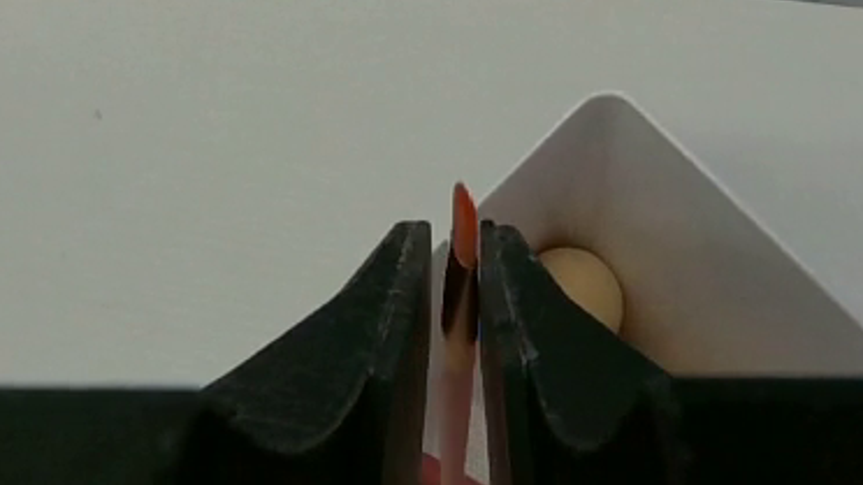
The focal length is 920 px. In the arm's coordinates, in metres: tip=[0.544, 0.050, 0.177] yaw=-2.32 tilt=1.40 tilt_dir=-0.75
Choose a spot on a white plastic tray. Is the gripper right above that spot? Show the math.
White plastic tray: pixel (704, 235)
Spot straight below the gripper: (450, 453)
Offset right in the image ≈ 0.058 m
Offset up in the image ≈ 0.025 m
Image right, in the arm's axes = (cos(yaw), sin(yaw)) = (cos(-2.32), sin(-2.32)) = (-0.681, -0.732)
Image up, in the arm's axes = (-sin(yaw), cos(yaw)) = (0.732, -0.681)
Move = offset right · image right + offset up · image up = 0.058 · (-0.681, -0.732) + 0.025 · (0.732, -0.681) = (-0.021, -0.059) m
Target = tip + move = (0.544, 0.050) + (-0.021, -0.059) = (0.523, -0.009) m
Length of the move = √((-0.021)² + (-0.059)²) = 0.063 m
Lined up (within 0.02 m)? 0.063 ≥ 0.02, so no
